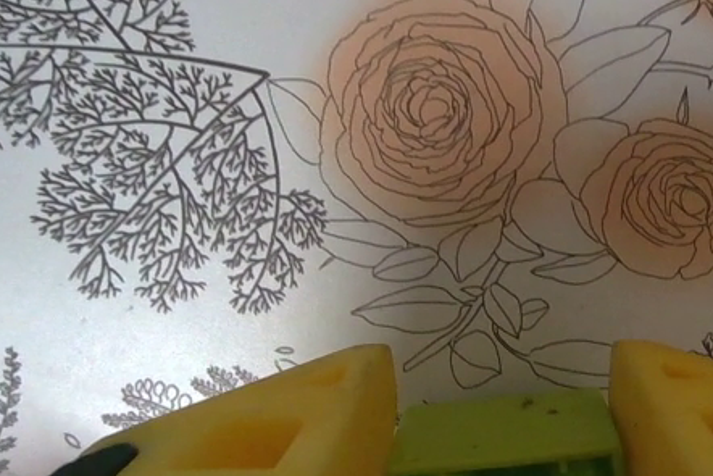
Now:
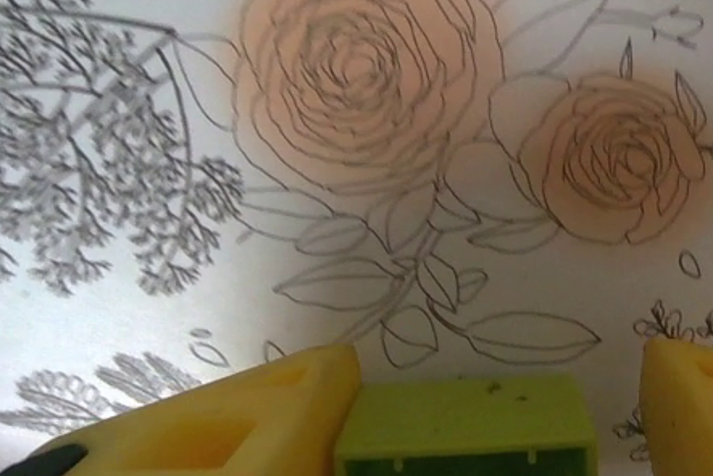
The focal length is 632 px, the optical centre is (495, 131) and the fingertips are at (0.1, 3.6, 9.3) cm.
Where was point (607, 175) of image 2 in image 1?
[662, 214]
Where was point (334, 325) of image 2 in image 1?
[407, 346]
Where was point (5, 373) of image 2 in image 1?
[112, 380]
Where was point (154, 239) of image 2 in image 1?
[245, 263]
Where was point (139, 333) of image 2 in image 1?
[230, 348]
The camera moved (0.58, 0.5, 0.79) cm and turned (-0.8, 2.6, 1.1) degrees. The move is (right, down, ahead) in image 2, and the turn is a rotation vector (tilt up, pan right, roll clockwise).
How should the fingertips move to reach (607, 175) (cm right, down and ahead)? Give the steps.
In image 1: (662, 214)
Lens distortion: small
With the camera's turn undone = (662, 214) rotated by (0.8, -2.6, -1.1) degrees = (633, 201)
Disparity in x = 633 - 607 = 26 px
Pixels from centre = 633 - 495 = 138 px
Depth = (focal length * move right - pixels from centre * move ahead) / disparity = (632 * 0.58 - 138 * 0.79) / 26 = (366.56 - 109.02) / 26 = 257.54 / 26 = 9.9 cm
Right of the camera = (x - centre x) * depth / focal length = (607 - 495) * 9.9 / 632 = 1.8 cm
Down from the camera = (y - centre y) * depth / focal length = (175 - 131) * 9.9 / 632 = 0.7 cm
Offset = (right, down, depth) - fingertips = (1.8, 0.7, 9.9) - (0.1, 3.6, 9.3) = (1.7, -2.9, 0.6) cm
If I closed now, would that point be between the fingertips? no
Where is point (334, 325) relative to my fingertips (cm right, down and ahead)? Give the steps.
In image 1: (407, 346)
Lens distortion: small
With the camera's turn undone = (407, 346) rotated by (0.8, -2.6, -1.1) degrees = (382, 340)
Disparity in x = 382 - 334 = 48 px
Pixels from centre = 382 - 495 = -113 px
Depth = (focal length * move right - pixels from centre * move ahead) / disparity = (632 * 0.58 - (-113) * 0.79) / 48 = (366.56 - (-89.27)) / 48 = 455.83 / 48 = 9.5 cm
Right of the camera = (x - centre x) * depth / focal length = (334 - 495) * 9.5 / 632 = -2.4 cm
Down from the camera = (y - centre y) * depth / focal length = (325 - 131) * 9.5 / 632 = 2.9 cm
Offset = (right, down, depth) - fingertips = (-2.4, 2.9, 9.5) - (0.1, 3.6, 9.3) = (-2.5, -0.7, 0.2) cm
If I closed now, would that point be between the fingertips? maybe
